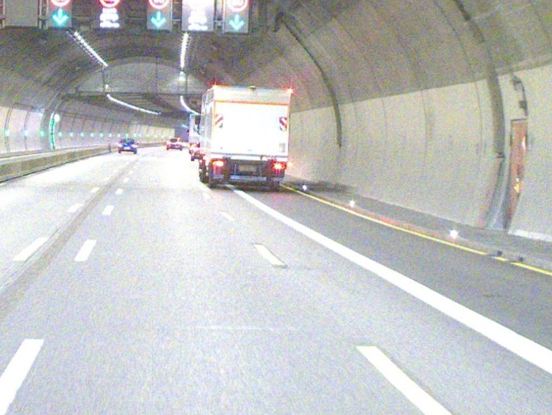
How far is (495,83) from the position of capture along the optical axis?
49465mm

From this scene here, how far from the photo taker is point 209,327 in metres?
19.3

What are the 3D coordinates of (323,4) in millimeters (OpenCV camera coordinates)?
(1505, -6408, 75152)

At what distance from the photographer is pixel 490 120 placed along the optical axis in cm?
5134

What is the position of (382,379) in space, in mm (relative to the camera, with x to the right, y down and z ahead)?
(691, 1108, 15419)

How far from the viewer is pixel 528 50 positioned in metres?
44.0

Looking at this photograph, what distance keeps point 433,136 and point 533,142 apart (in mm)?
17320

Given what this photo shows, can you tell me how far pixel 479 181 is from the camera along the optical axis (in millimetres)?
51898

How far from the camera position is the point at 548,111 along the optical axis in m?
43.2

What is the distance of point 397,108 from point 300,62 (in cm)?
561

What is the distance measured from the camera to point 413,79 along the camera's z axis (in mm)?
65642

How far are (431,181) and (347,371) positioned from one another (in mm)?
45560

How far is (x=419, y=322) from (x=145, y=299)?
3011mm

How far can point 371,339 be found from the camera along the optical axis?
61.0ft

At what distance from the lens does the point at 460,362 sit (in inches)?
661

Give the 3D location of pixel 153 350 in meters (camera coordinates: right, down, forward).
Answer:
(-0.89, 1.03, 17.12)
